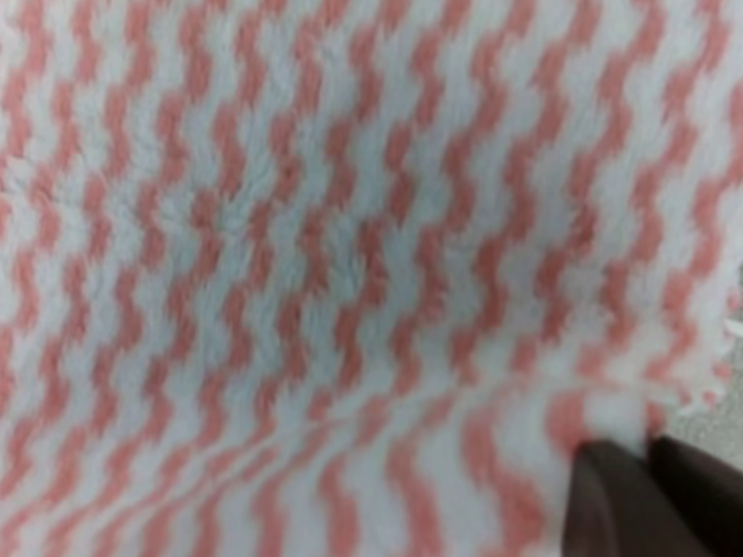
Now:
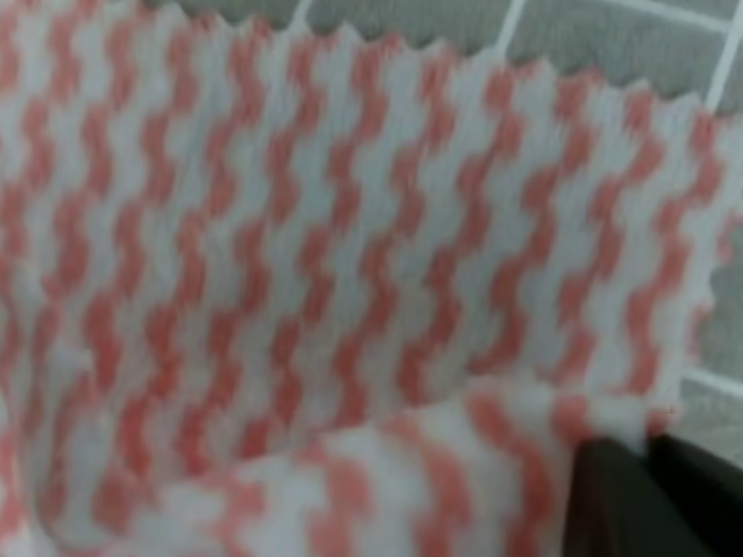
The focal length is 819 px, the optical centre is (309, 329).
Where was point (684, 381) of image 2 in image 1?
out of view
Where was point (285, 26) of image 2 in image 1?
out of view
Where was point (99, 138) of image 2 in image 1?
out of view
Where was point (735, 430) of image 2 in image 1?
out of view
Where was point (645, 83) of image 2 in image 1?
out of view
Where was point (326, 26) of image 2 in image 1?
out of view
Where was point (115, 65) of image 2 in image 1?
out of view
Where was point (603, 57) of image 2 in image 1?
out of view
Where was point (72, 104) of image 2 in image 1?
out of view
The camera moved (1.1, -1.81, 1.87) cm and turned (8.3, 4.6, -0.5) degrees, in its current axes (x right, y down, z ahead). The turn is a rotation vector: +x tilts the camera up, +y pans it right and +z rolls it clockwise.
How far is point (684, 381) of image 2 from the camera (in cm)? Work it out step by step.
Same point in image 1: out of view, so can't triangulate
Depth by eye ≈ 17.6 cm
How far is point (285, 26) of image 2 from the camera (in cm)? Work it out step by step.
Same point in image 1: out of view, so can't triangulate
Depth by eye ≈ 19.9 cm
